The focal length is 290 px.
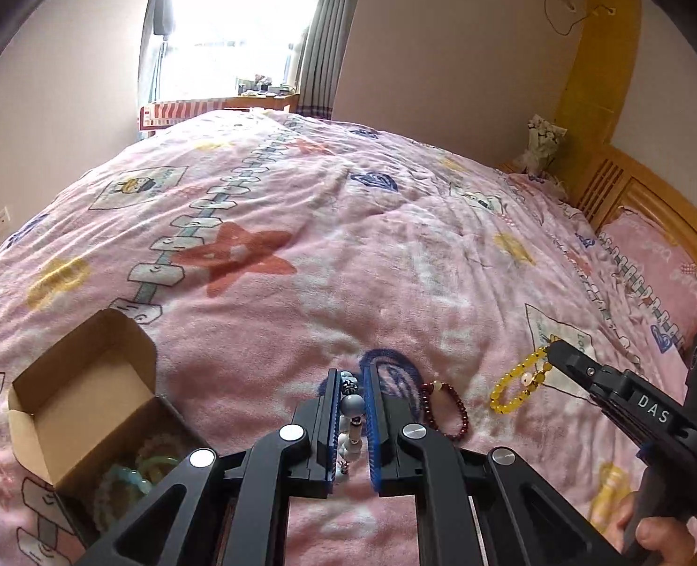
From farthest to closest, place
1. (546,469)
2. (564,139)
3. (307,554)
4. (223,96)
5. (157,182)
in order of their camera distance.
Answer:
(223,96), (564,139), (157,182), (546,469), (307,554)

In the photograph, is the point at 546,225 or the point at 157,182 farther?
the point at 546,225

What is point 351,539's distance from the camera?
15.9cm

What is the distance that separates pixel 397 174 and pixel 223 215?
0.50 metres

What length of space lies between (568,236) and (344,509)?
1.12m

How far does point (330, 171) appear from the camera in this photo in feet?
2.15

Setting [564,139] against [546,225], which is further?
[564,139]

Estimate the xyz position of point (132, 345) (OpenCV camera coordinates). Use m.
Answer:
(-0.201, 0.053, 0.209)

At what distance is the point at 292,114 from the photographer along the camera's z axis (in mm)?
1083

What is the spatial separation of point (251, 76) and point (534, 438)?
249.5 centimetres

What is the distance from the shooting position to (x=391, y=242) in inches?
19.00

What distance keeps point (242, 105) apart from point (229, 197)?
157.5 centimetres

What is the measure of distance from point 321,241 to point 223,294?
0.594ft

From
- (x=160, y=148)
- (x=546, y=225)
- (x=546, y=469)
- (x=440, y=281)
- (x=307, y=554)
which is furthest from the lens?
(x=546, y=225)

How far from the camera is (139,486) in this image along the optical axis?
5.25 inches

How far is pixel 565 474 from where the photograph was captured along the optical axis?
0.21 metres

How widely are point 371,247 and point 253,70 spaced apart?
2.48 metres

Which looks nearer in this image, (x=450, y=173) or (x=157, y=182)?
(x=157, y=182)

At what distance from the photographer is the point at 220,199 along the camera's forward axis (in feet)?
1.53

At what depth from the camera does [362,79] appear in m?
1.49

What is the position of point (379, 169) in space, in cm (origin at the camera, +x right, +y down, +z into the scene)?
(8.4, -31.8, 75.6)

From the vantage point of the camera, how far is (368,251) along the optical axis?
0.45 m

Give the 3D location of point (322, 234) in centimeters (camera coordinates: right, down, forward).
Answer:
(-4.2, -7.8, 45.8)
